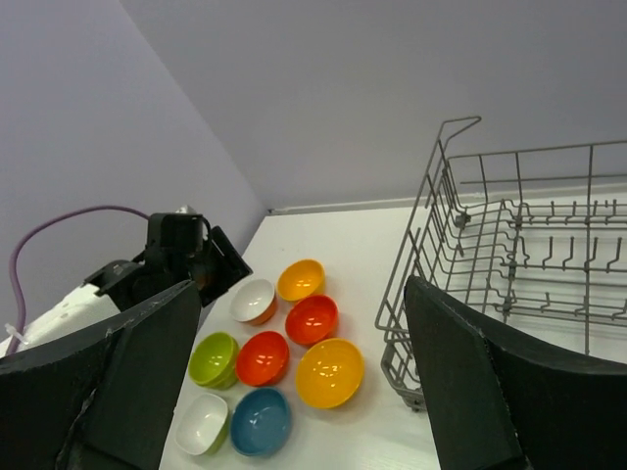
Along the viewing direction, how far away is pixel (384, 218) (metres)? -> 0.931 m
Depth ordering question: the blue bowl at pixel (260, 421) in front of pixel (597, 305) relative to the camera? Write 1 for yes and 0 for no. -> 0
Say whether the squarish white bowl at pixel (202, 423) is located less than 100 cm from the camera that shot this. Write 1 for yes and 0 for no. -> 1
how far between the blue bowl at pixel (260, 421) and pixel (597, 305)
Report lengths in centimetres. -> 57.4 cm
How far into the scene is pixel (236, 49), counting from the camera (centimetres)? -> 81.0 cm
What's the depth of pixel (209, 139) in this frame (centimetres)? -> 101.7 cm
